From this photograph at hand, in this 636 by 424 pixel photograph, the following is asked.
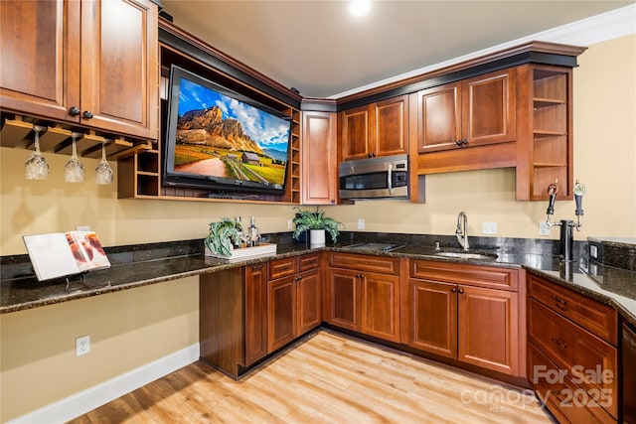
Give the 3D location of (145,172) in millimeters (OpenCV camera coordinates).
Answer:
(-1201, -277, 1974)

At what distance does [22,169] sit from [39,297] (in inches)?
34.4

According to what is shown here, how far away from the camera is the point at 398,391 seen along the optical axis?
2086 mm

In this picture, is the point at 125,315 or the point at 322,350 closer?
the point at 125,315

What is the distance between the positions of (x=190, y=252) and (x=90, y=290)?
3.56ft

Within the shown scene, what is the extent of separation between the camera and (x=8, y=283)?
5.02 ft

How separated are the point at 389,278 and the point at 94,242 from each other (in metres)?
2.26

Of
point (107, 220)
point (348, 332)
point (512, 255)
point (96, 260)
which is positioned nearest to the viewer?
point (96, 260)

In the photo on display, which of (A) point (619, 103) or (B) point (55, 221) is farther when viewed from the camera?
(A) point (619, 103)

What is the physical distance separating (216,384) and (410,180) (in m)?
2.45

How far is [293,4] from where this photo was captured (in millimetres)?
2002

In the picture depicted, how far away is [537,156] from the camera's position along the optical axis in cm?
245

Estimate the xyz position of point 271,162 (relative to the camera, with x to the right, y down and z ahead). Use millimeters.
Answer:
(-472, -508, 2895)

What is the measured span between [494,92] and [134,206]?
9.97ft

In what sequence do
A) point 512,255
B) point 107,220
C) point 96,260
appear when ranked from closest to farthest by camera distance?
point 96,260 < point 107,220 < point 512,255

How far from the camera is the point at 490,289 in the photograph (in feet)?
7.14

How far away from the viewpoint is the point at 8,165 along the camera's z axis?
5.29ft

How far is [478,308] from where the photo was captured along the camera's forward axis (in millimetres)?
2221

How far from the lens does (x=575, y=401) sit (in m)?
1.51

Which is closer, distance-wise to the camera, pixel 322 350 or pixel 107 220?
pixel 107 220

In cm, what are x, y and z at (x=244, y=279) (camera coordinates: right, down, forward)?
(-57, 53, 221)

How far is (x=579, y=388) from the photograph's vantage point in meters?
1.48

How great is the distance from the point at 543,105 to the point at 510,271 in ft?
4.81
